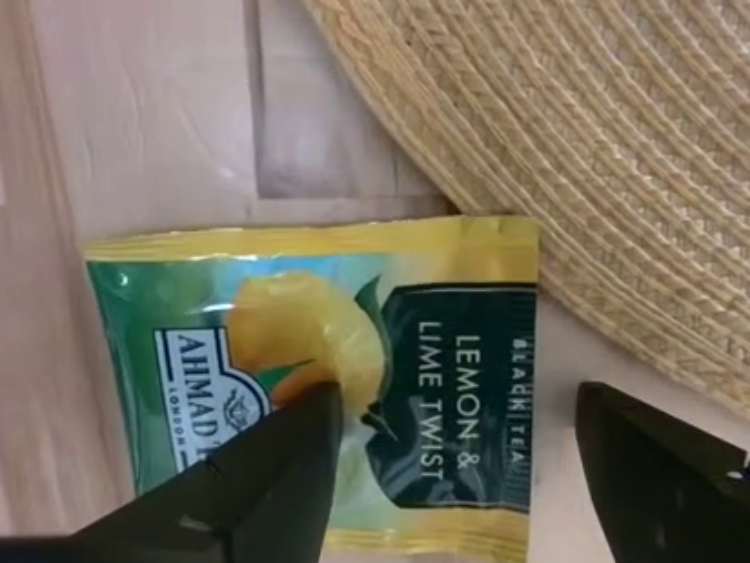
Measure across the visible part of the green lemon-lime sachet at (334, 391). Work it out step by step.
Physical span ~ 7.3 cm
Edge pixels: (119, 391), (532, 391)
Span in the image = 532 - 119 = 413 px
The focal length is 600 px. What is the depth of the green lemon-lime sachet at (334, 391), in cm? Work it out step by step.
Distance = focal length * physical span / span in the image = 600 * 7.3 / 413 = 10.6 cm
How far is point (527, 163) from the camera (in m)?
0.097
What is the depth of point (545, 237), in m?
0.100
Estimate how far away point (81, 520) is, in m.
0.116
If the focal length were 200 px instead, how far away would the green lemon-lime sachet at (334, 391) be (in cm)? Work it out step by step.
Distance = focal length * physical span / span in the image = 200 * 7.3 / 413 = 3.5 cm
